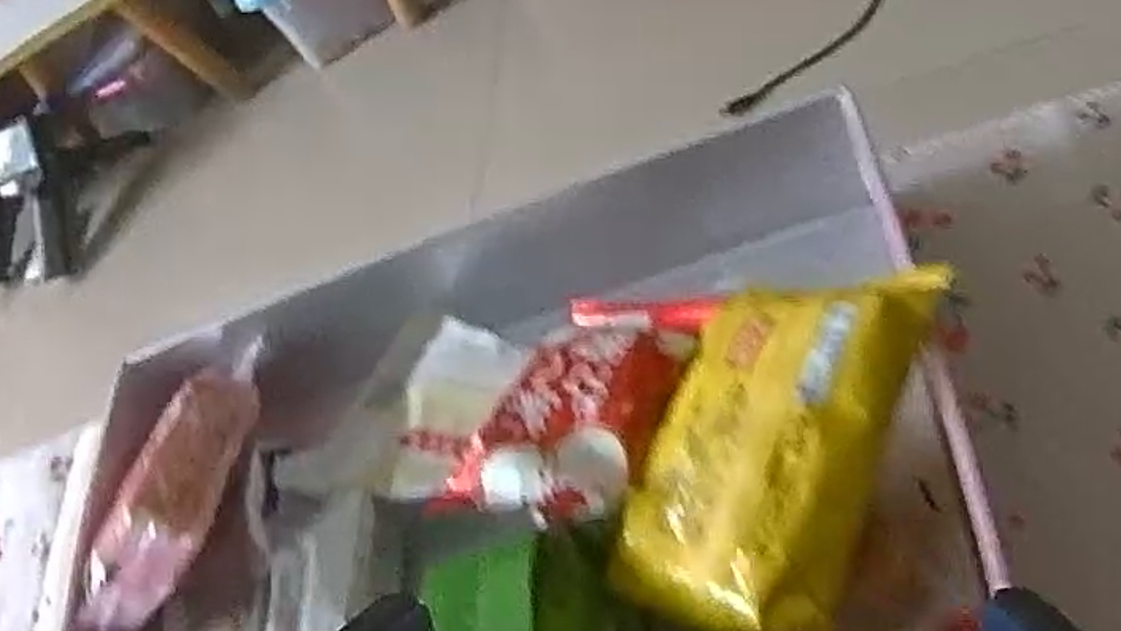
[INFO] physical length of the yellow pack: 0.075 m
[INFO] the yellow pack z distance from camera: 0.236 m
